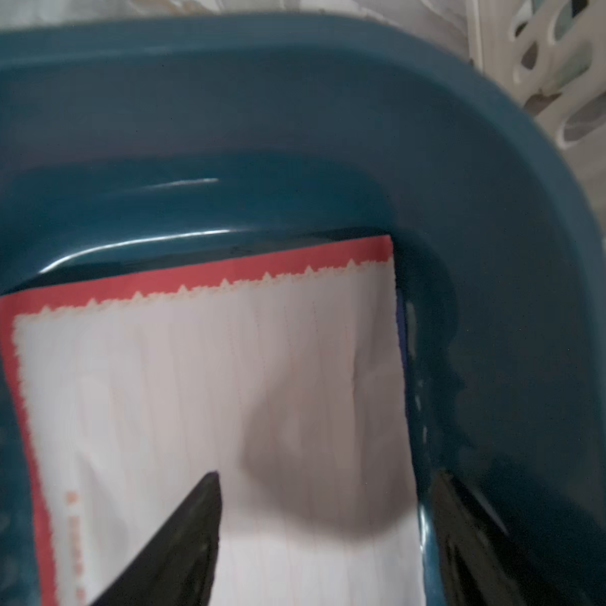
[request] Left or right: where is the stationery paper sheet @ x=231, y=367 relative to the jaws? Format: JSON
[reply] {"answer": "left"}
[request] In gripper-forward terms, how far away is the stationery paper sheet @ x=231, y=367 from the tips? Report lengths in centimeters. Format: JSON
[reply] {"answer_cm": 1.9}
